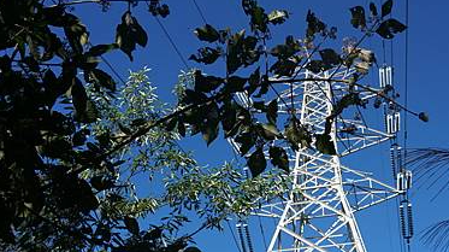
From the lens, the green leaf at pixel 129,34 is about 4.1 ft away.
